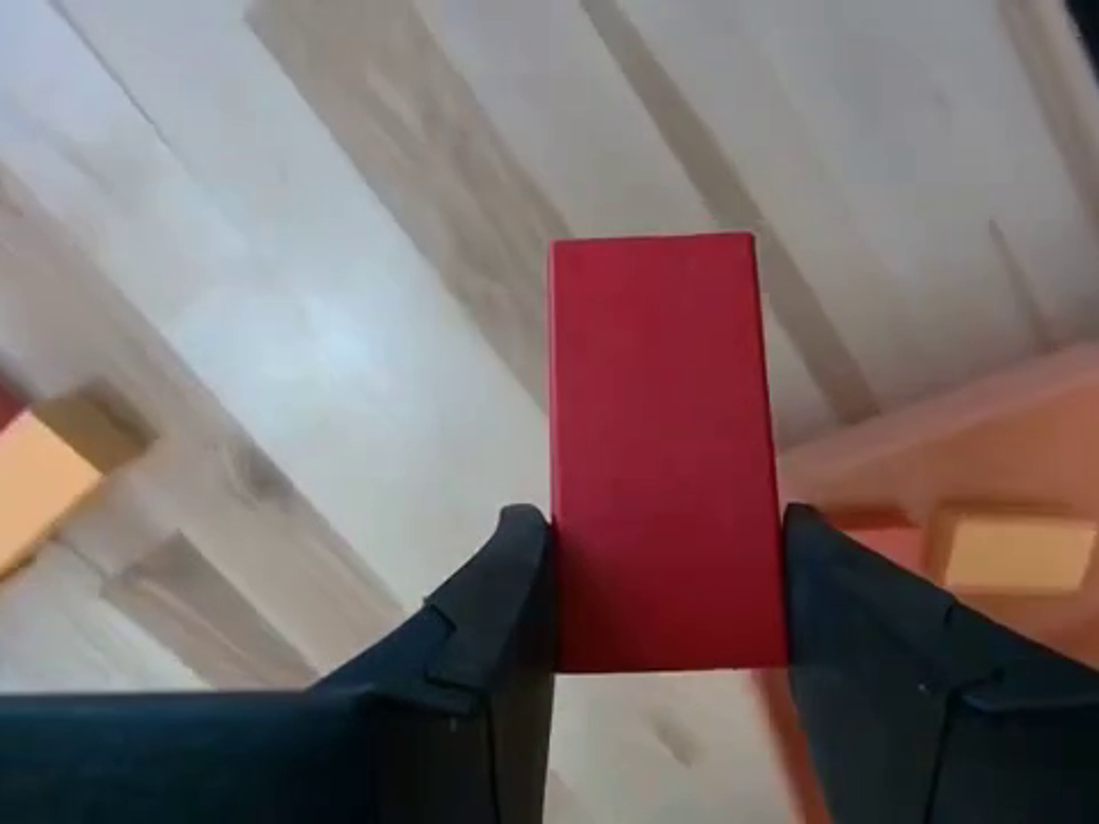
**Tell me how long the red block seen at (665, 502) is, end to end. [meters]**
0.059 meters

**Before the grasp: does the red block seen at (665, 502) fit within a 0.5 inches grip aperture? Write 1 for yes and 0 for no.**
0

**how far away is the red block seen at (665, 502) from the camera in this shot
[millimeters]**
98 millimeters

